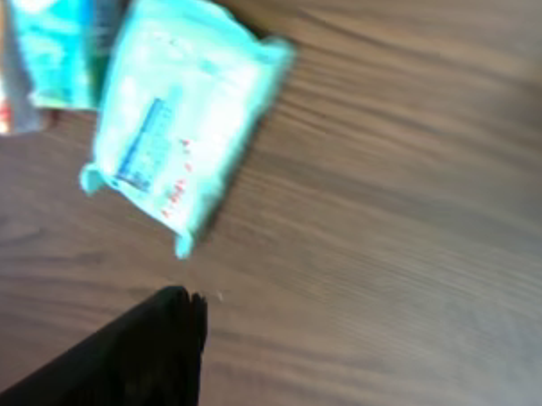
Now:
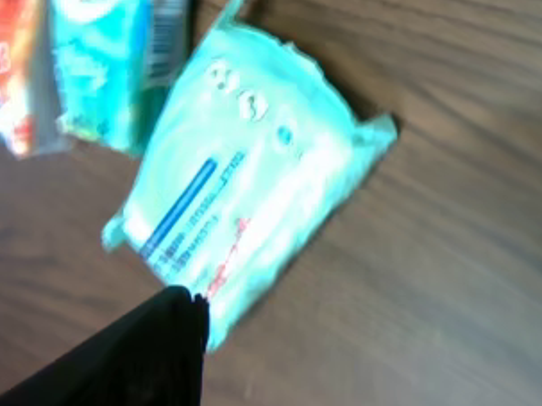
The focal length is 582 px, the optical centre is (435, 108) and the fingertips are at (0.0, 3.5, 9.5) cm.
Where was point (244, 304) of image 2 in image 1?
[201, 210]
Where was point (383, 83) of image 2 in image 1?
[275, 15]
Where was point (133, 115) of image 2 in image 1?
[89, 78]
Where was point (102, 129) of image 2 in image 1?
[67, 93]
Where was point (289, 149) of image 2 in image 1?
[213, 77]
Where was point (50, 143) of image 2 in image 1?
[27, 124]
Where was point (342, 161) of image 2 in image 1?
[254, 78]
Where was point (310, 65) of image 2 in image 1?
[218, 10]
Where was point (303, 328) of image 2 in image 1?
[254, 226]
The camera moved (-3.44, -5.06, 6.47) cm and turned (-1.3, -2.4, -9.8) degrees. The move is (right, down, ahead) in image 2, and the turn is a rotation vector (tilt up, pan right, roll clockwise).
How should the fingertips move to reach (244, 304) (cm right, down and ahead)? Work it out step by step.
Same point in image 1: (201, 210)
Lens distortion: small
Without the rotation = (201, 210) rotated by (1.3, 2.4, 9.8) degrees = (217, 157)
Shift in y = 157 − 304 = -147 px
Pixels from centre = 157 − 108 = 49 px
Depth = (focal length × move down − pixels from centre × move ahead) ÷ shift = (582 × (-5.06) − 49 × 6.47) ÷ (-147) = (-2944.92 − 317.03) ÷ (-147) = -3261.95 ÷ (-147) = 22.2 cm
Right of the camera = (x − centre x) × depth ÷ focal length = (244 − 435) × 22.2 ÷ 582 = -7.3 cm
Down from the camera = (y − centre y) × depth ÷ focal length = (304 − 108) × 22.2 ÷ 582 = 7.5 cm
Offset = (right, down, depth) − fingertips = (-7.3, 7.5, 22.2) − (0.0, 3.5, 9.5) = (-7.3, 4.0, 12.7) cm
Would the fingertips close on that exact spot? no
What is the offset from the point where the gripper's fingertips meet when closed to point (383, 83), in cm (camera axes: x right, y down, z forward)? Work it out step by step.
Same point in image 1: (275, 15)
Lens distortion: small
Without the rotation = (275, 15) rotated by (1.3, 2.4, 9.8) degrees = (319, -21)
Shift in y = -21 − 83 = -104 px
Pixels from centre = -21 − 108 = -129 px
Depth = (focal length × move down − pixels from centre × move ahead) ÷ shift = (582 × (-5.06) − (-129) × 6.47) ÷ (-104) = (-2944.92 − (-834.63)) ÷ (-104) = -2110.29 ÷ (-104) = 20.3 cm
Right of the camera = (x − centre x) × depth ÷ focal length = (383 − 435) × 20.3 ÷ 582 = -1.8 cm
Down from the camera = (y − centre y) × depth ÷ focal length = (83 − 108) × 20.3 ÷ 582 = -0.9 cm
Offset = (right, down, depth) − fingertips = (-1.8, -0.9, 20.3) − (0.0, 3.5, 9.5) = (-1.8, -4.4, 10.8) cm
Would the fingertips close on that exact spot? no
